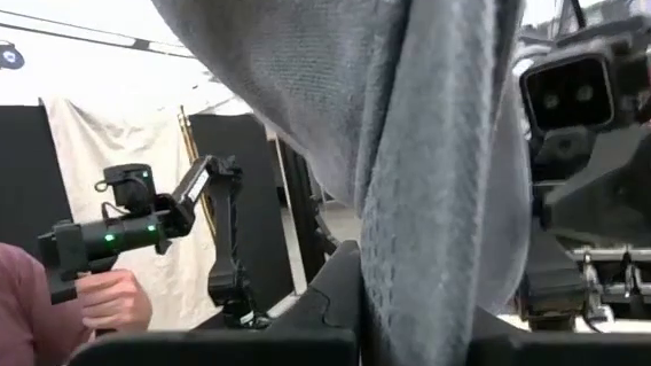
The camera sees the cloth at pixel (420,156) at a depth of 6 centimeters.
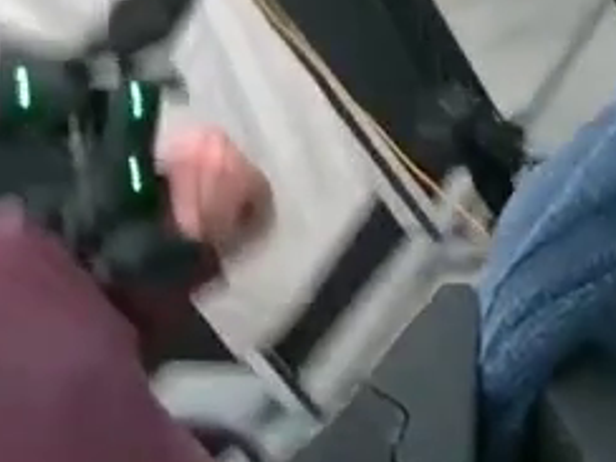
The camera sees the point at (372,331) at a depth of 267 centimeters.
